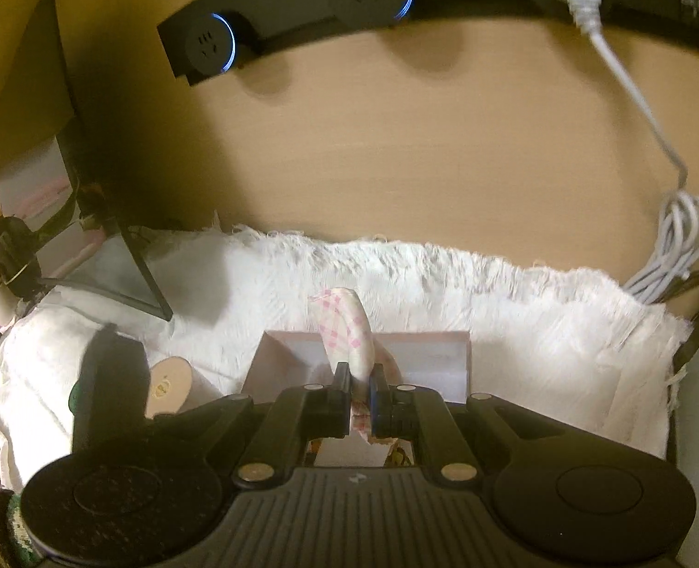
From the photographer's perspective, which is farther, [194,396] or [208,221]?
[208,221]

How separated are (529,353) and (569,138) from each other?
7.66 inches

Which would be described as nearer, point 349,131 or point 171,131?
point 349,131

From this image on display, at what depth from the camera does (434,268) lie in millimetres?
328

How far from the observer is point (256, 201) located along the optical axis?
0.389m

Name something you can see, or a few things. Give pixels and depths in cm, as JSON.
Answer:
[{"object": "tan wood back panel", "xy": [423, 154], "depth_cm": 27.3}, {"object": "white fringed cloth", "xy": [515, 311], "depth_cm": 30.6}, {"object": "tan-lidded jar", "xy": [167, 384], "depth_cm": 25.6}]

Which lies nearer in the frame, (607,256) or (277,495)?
(277,495)

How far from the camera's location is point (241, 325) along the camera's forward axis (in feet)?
1.289

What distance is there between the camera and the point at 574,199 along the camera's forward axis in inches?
9.29

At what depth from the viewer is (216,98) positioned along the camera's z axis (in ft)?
1.014

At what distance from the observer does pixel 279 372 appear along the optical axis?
0.330 metres

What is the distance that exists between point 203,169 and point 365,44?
0.257m

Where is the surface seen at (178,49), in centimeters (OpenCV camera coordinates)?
(-17.7, -24.1, 25.8)

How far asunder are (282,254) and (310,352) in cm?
11.0

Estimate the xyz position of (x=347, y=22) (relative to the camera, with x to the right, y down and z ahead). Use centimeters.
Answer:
(-0.3, -18.1, 18.6)

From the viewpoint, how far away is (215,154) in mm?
364

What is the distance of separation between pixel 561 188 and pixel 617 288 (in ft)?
0.330

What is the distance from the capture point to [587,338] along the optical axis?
0.857ft
